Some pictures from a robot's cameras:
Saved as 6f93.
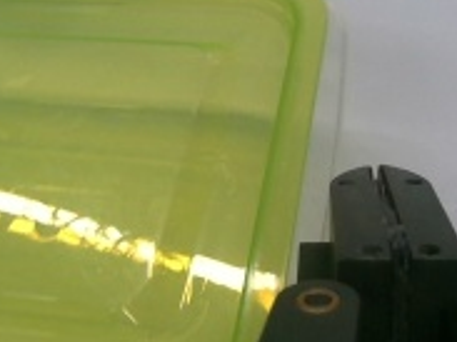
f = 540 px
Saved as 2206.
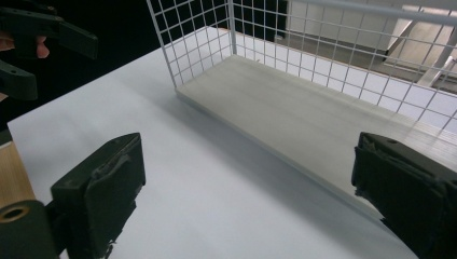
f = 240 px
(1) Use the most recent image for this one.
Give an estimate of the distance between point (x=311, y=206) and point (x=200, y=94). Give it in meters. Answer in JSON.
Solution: {"result_m": 0.243}
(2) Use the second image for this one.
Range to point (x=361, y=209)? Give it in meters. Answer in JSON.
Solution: {"result_m": 0.237}
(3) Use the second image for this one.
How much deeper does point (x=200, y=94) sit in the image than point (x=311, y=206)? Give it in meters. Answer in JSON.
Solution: {"result_m": 0.142}
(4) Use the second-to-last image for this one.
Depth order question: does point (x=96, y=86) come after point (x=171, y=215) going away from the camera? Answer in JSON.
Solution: {"result": true}
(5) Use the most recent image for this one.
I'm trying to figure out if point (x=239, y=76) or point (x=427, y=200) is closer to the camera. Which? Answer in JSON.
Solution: {"result": "point (x=427, y=200)"}
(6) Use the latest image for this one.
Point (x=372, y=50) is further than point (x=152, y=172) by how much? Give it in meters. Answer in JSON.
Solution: {"result_m": 1.260}
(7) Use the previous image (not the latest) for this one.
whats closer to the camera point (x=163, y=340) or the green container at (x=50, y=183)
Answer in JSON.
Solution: {"result": "point (x=163, y=340)"}
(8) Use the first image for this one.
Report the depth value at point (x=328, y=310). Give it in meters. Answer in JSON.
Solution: {"result_m": 0.068}
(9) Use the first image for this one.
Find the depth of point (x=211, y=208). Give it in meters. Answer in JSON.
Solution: {"result_m": 0.162}
